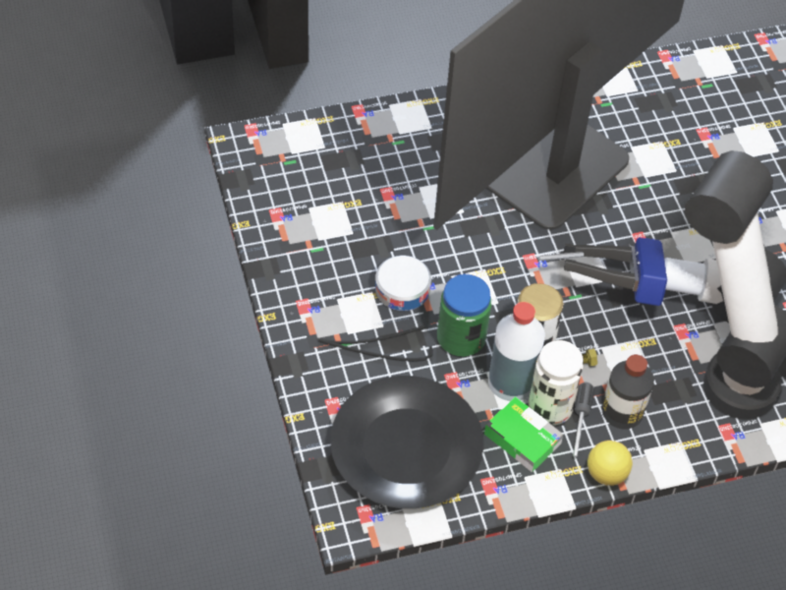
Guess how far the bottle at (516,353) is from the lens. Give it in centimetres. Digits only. 231
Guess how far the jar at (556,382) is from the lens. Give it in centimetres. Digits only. 230
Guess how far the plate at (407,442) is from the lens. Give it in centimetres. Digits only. 236
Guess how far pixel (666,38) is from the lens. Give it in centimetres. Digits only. 394
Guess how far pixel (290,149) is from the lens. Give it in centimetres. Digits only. 268
